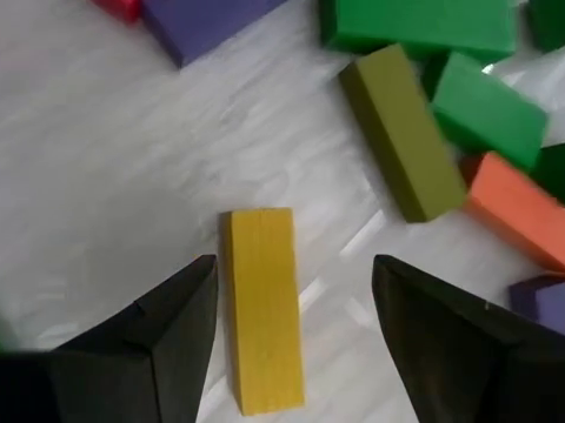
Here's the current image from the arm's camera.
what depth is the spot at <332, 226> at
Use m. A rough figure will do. 0.16
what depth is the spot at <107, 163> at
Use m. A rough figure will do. 0.13
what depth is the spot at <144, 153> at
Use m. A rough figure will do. 0.14
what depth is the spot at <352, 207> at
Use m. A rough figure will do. 0.17
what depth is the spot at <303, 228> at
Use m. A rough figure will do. 0.16
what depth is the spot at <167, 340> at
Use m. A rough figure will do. 0.06
